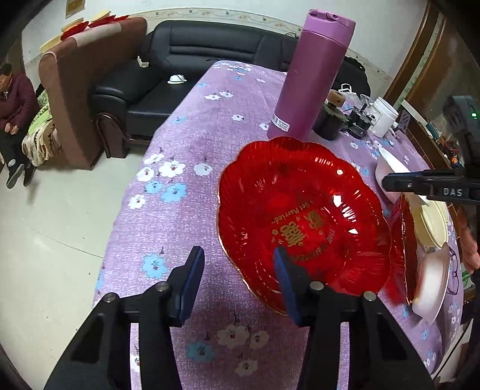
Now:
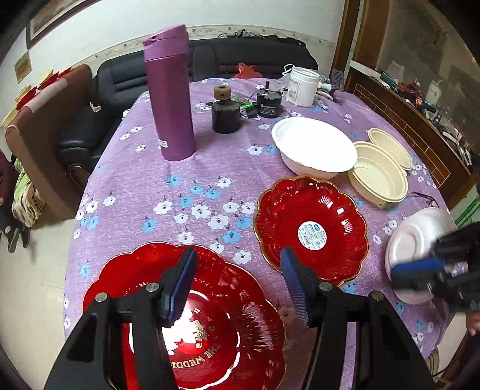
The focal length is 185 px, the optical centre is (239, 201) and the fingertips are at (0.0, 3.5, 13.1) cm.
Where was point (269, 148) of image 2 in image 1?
[364, 169]
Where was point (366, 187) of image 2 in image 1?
[425, 227]
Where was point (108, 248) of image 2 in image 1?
[202, 239]
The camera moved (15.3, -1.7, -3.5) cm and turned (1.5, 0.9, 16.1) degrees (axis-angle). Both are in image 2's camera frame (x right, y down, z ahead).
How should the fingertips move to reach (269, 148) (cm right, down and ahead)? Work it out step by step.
In image 1: (364, 169)
Lens distortion: too large to triangulate
Depth ≈ 33.4 cm
Right of the camera ≈ 5.7 cm
Down from the camera ≈ -10.2 cm
Offset = (right, down, depth) - fingertips = (5.7, -10.2, 33.4) - (0.0, 3.5, 13.1) = (5.7, -13.7, 20.3) cm
Between the fingers? no
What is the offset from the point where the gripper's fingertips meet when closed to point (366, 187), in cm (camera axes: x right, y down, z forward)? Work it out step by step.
In image 1: (425, 227)
Lens distortion: too large to triangulate
Depth ≈ 24.5 cm
Right of the camera ≈ 20.4 cm
Down from the camera ≈ -2.3 cm
Offset = (right, down, depth) - fingertips = (20.4, -2.3, 24.5) - (0.0, 3.5, 13.1) = (20.4, -5.8, 11.4) cm
Between the fingers? no
